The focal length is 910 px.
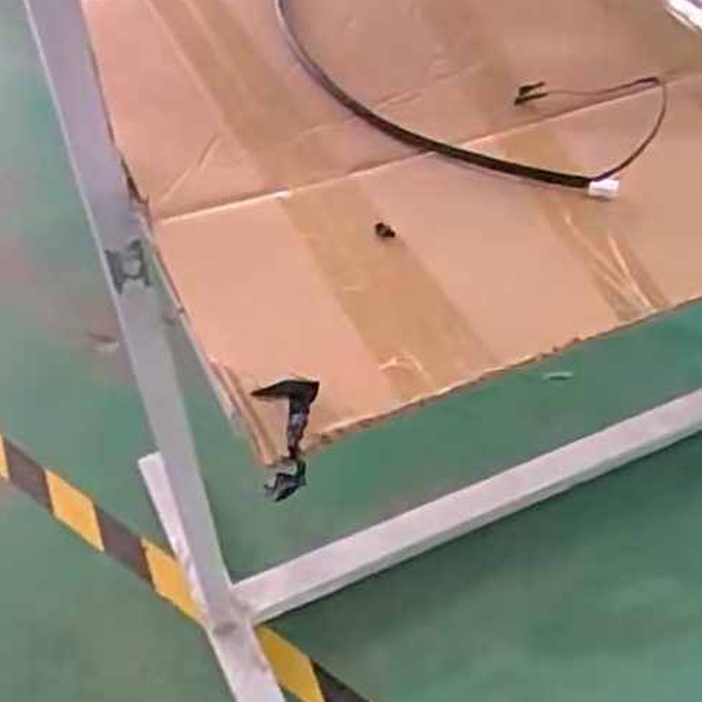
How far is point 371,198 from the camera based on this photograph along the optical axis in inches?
23.45

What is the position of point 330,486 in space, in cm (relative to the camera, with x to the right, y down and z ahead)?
(-2.7, 18.6, 124.9)

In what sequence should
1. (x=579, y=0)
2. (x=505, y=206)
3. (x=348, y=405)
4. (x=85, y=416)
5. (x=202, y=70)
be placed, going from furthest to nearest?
(x=85, y=416)
(x=579, y=0)
(x=202, y=70)
(x=505, y=206)
(x=348, y=405)

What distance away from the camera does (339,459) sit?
50.20 inches

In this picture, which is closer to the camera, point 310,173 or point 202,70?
point 310,173

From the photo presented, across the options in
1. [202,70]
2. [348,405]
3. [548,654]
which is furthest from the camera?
[548,654]

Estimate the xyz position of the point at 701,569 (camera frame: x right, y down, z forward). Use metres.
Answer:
(0.419, 0.262, 1.062)

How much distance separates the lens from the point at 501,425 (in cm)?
127.6

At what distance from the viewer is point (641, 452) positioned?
1.171m

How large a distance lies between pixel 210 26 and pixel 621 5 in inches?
13.26

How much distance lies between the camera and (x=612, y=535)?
3.627 ft

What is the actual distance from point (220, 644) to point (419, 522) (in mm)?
270

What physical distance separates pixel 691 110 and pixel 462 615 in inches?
24.38

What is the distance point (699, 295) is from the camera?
536mm

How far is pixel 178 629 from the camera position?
1.038 m

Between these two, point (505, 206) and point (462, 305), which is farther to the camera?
point (505, 206)

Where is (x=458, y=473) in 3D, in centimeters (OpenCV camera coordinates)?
(15.3, 17.4, 128.5)

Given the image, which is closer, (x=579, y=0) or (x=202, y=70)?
(x=202, y=70)

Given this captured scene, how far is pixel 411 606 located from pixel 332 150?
1.970 ft

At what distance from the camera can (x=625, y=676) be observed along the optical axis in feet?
3.243

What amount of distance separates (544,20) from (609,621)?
0.658 metres

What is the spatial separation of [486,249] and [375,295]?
78 mm

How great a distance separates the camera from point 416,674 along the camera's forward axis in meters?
1.002
